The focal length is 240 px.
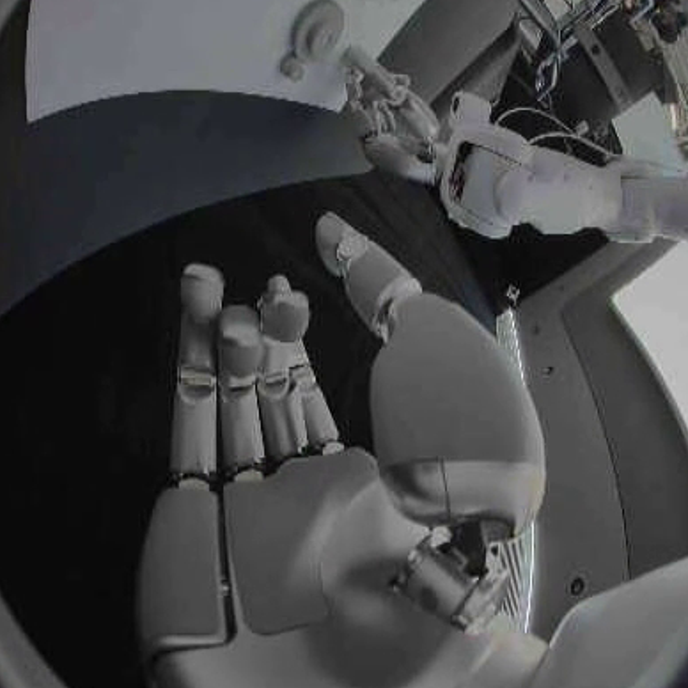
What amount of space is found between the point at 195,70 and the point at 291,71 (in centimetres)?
9.7

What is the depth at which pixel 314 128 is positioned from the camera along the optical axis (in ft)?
1.058

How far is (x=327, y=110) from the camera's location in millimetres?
301

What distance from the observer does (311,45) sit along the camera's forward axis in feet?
0.491

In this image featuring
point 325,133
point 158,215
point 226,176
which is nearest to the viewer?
point 158,215

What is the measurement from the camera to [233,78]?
0.480 ft

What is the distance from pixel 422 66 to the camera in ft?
1.119

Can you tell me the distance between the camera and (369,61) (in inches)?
7.91

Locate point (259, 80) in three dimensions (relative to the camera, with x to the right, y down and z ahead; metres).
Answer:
(-0.085, -0.208, 0.169)

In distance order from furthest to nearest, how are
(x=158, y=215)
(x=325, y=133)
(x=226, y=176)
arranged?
1. (x=325, y=133)
2. (x=226, y=176)
3. (x=158, y=215)

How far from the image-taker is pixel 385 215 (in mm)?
1895

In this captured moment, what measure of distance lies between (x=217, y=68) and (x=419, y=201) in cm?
277.1

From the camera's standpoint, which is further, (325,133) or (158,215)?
(325,133)

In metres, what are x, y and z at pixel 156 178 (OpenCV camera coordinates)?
(-0.193, -0.130, 0.174)

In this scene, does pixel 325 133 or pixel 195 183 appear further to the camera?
pixel 325 133

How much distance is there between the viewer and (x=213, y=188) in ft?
0.872

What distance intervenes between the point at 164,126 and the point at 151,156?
0.093 ft

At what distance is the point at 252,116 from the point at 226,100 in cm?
5.0

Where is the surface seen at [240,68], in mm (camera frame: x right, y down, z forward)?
(-94, -194, 141)

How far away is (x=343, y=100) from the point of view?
0.965ft

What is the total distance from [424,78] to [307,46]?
1.388 feet
